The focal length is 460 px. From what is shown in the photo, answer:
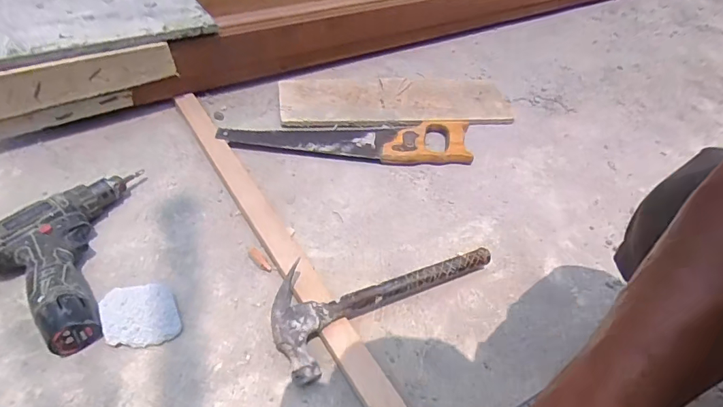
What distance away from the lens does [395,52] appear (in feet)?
3.360

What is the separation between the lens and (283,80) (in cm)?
87.4

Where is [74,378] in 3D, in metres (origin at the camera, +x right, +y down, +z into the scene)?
(-0.290, 0.177, 0.464)

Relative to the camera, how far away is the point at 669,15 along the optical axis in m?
1.294

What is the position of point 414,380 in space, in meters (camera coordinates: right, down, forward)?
(0.057, 0.191, 0.498)

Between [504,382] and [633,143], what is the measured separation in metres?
0.569

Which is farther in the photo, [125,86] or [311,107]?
[311,107]

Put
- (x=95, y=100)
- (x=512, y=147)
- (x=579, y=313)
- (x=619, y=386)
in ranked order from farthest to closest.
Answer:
(x=512, y=147) → (x=95, y=100) → (x=579, y=313) → (x=619, y=386)

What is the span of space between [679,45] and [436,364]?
111.6cm

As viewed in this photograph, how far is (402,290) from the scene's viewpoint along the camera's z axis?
21.33 inches

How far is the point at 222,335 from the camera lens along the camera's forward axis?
515 millimetres

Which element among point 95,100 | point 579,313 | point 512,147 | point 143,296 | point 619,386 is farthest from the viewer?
point 512,147

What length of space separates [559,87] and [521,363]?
646 millimetres

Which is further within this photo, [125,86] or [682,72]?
[682,72]

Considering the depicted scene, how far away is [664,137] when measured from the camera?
86.3cm

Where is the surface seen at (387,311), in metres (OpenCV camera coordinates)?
(0.032, 0.131, 0.557)

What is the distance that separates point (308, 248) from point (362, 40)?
0.536 m

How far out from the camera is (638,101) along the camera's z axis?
0.944 m

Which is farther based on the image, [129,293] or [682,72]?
[682,72]

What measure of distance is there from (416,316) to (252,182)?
30.5cm

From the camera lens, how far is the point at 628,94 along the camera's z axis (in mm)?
955

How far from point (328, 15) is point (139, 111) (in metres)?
0.394

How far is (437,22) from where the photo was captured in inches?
40.74
